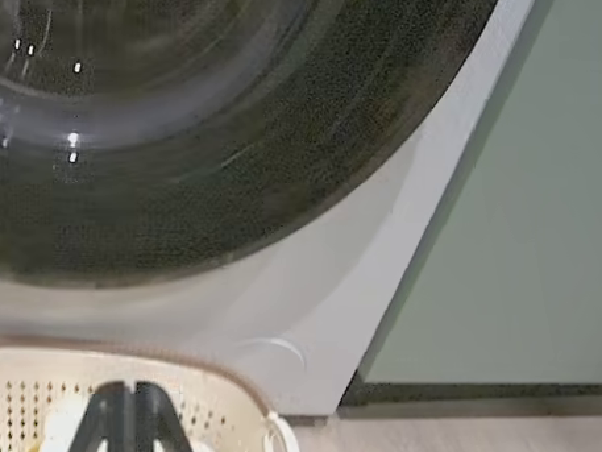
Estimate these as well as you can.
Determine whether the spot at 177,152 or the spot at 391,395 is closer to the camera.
the spot at 177,152

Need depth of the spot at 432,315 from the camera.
656 millimeters

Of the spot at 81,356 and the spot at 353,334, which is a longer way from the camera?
the spot at 353,334

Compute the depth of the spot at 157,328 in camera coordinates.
574 millimeters

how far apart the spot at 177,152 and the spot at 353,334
276 millimeters

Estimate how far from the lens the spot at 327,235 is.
559 millimeters

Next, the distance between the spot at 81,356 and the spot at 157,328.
74 millimeters

